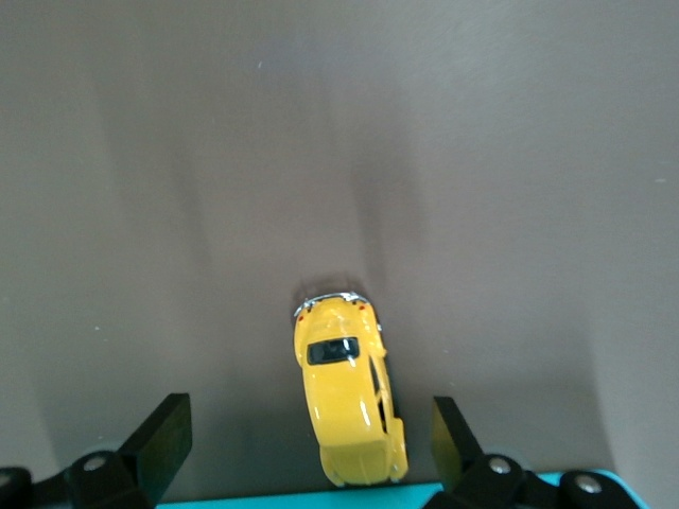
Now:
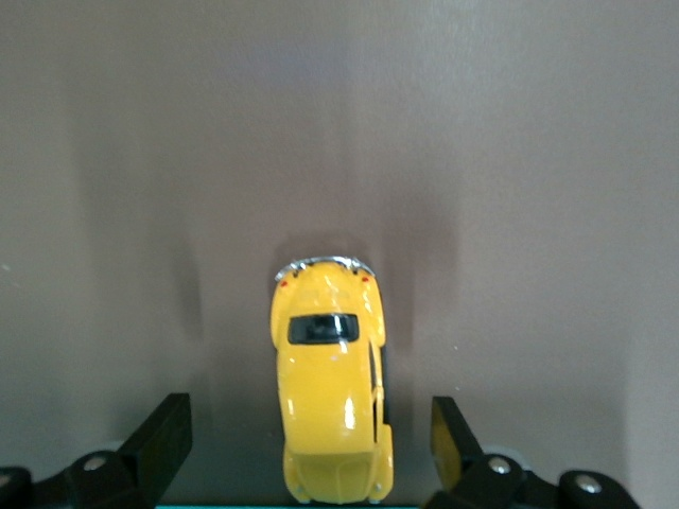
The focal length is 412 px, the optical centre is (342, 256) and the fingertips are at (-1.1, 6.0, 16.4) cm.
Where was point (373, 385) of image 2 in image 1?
[377, 389]
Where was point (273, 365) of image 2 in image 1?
[301, 379]
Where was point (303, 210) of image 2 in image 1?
[309, 258]
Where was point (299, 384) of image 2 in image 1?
[321, 394]
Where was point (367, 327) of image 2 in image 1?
[367, 344]
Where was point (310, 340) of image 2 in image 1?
[324, 360]
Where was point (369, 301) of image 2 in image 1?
[368, 324]
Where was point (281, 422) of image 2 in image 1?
[311, 424]
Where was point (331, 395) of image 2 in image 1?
[345, 400]
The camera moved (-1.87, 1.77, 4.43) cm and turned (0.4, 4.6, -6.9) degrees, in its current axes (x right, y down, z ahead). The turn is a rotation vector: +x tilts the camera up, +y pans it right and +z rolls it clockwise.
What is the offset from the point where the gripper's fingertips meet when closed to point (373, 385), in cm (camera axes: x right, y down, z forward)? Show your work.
Match in image 1: (377, 389)
Lens distortion: small
Corrected for the turn = (377, 389) rotated by (-0.4, -4.6, 6.9) degrees = (328, 393)
Shift in x = 328 - 373 = -45 px
Pixels from centre = 328 - 342 = -14 px
Depth = (focal length * move right - pixels from centre * move ahead) / shift = (412 * (-1.87) - (-14) * 4.43) / (-45) = (-770.44 - (-62.02)) / (-45) = -708.42 / (-45) = 15.7 cm
Right of the camera = (x - centre x) * depth / focal length = (373 - 342) * 15.7 / 412 = 1.2 cm
Down from the camera = (y - centre y) * depth / focal length = (385 - 256) * 15.7 / 412 = 4.9 cm
From the fingertips = (right, down, depth) - fingertips = (1.2, 4.9, 15.7) - (-1.1, 6.0, 16.4) = (2.3, -1.1, -0.7) cm
Between the fingers? maybe
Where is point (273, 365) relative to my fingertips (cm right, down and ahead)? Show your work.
Match in image 1: (301, 379)
Lens distortion: small
Corrected for the turn = (301, 379) rotated by (-0.4, -4.6, 6.9) degrees = (252, 376)
Shift in x = 252 - 273 = -21 px
Pixels from centre = 252 - 342 = -90 px
Depth = (focal length * move right - pixels from centre * move ahead) / shift = (412 * (-1.87) - (-90) * 4.43) / (-21) = (-770.44 - (-398.7)) / (-21) = -371.74 / (-21) = 17.7 cm
Right of the camera = (x - centre x) * depth / focal length = (273 - 342) * 17.7 / 412 = -3.0 cm
Down from the camera = (y - centre y) * depth / focal length = (365 - 256) * 17.7 / 412 = 4.7 cm
From the fingertips = (right, down, depth) - fingertips = (-3.0, 4.7, 17.7) - (-1.1, 6.0, 16.4) = (-1.9, -1.3, 1.3) cm
Between the fingers? maybe
